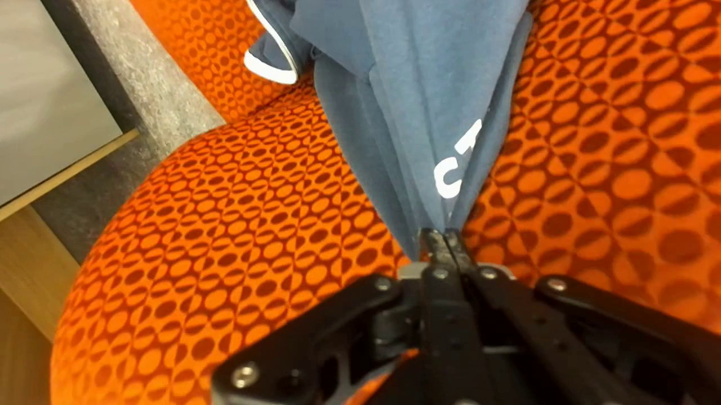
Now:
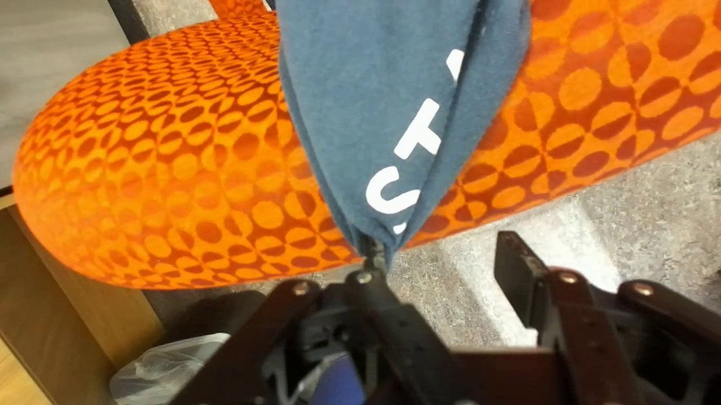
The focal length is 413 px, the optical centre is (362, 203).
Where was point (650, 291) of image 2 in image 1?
on the gripper
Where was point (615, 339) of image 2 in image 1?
on the gripper
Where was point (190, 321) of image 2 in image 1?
hidden
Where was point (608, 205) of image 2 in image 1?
hidden
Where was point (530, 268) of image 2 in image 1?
on the gripper
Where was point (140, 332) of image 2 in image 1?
hidden
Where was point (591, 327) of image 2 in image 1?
on the gripper
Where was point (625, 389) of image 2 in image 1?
on the gripper
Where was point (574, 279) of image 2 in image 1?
on the gripper
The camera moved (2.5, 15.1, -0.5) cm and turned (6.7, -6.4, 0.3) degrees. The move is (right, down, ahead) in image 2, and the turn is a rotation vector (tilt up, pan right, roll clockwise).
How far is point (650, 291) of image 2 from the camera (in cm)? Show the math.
Same point in image 1: it moves with the camera, so can't triangulate
Depth by eye ≈ 11.5 cm
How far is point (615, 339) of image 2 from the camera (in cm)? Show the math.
Same point in image 1: it moves with the camera, so can't triangulate
Depth by eye ≈ 9.1 cm
